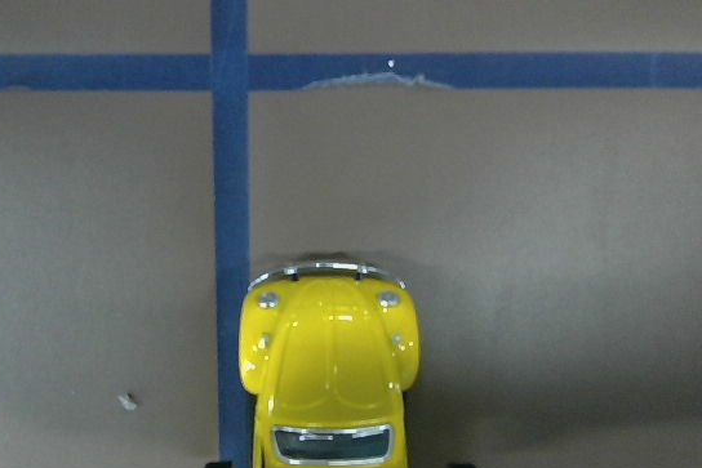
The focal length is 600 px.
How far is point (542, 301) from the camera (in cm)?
17.8
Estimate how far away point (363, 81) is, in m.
0.17
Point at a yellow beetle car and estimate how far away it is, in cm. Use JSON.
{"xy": [328, 408], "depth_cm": 14.8}
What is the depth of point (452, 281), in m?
0.18
